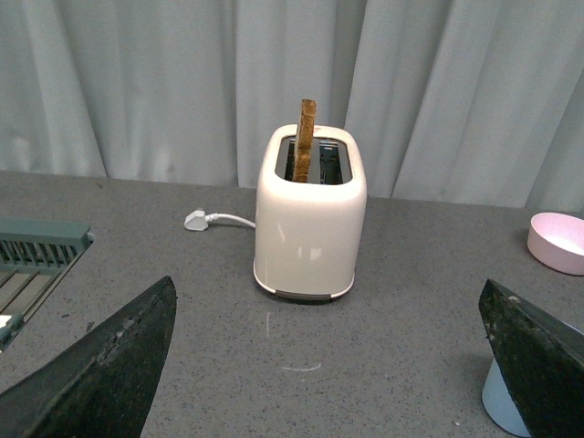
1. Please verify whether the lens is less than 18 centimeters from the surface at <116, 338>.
Yes.
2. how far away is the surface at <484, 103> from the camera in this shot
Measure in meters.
0.602
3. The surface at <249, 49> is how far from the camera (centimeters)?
57.3
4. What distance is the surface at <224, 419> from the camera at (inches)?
13.4
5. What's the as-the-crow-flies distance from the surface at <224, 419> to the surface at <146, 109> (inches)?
20.9
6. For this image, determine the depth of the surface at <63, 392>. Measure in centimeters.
6.0
